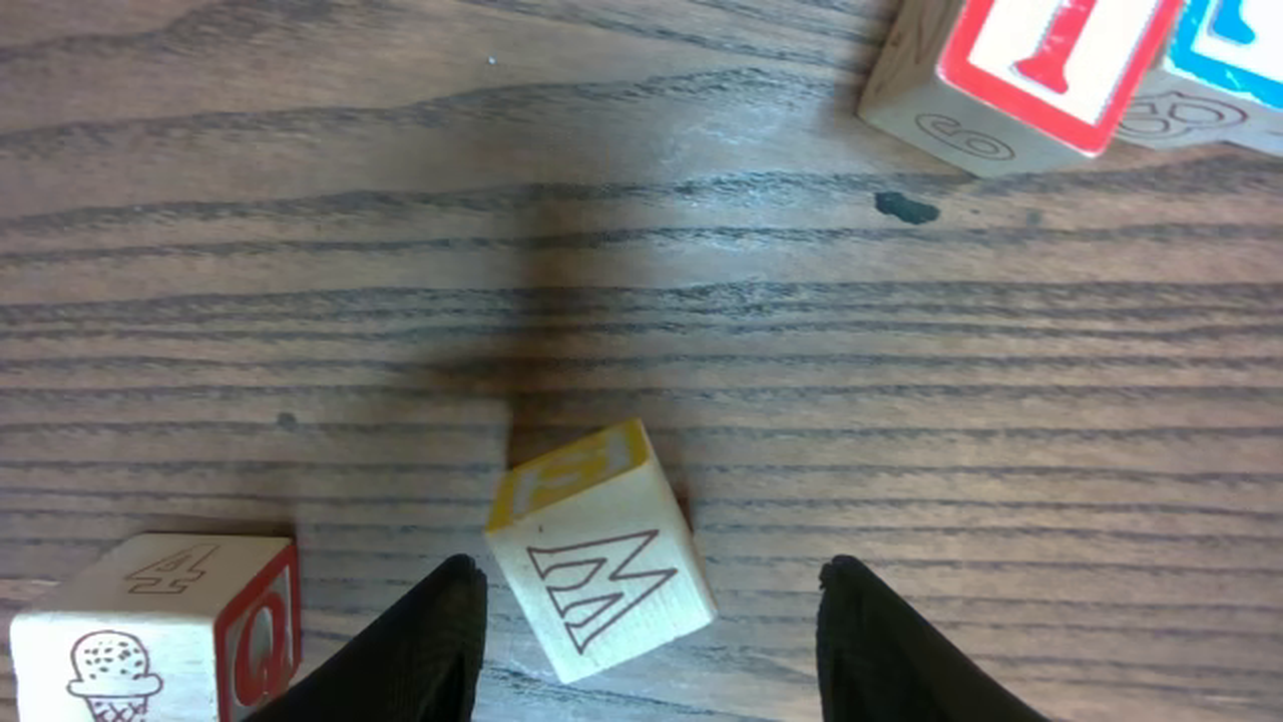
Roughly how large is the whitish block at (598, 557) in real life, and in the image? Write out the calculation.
True size ≈ 3.8 cm
Endpoints: (553, 453), (639, 652)
Size in pixels = √((639 − 553)² + (652 − 453)²) = 217 px
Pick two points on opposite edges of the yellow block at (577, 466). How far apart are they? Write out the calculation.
True size ≈ 2.9 cm
Endpoints: (494, 504), (643, 437)
Size in pixels = √((643 − 494)² + (504 − 437)²) = 163 px
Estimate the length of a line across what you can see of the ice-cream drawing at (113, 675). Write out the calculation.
True size ≈ 1.2 cm
Endpoints: (77, 675), (155, 675)
Size in pixels = 155 − 77 = 78 px
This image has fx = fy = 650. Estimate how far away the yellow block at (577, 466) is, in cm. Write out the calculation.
Depth = focal length × true size ÷ size in pixels = 650 × 2.9 ÷ 163 = 11.6 cm
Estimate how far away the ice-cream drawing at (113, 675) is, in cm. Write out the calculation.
Depth = focal length × true size ÷ size in pixels = 650 × 1.2 ÷ 78 = 10.0 cm
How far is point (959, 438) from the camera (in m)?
0.137
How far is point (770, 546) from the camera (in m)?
0.138
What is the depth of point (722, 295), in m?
0.128
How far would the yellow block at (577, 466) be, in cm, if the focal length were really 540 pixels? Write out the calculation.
Depth = focal length × true size ÷ size in pixels = 540 × 2.9 ÷ 163 = 9.6 cm
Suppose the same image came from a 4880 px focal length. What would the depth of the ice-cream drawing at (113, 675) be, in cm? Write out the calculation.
Depth = focal length × true size ÷ size in pixels = 4880 × 1.2 ÷ 78 = 75.1 cm
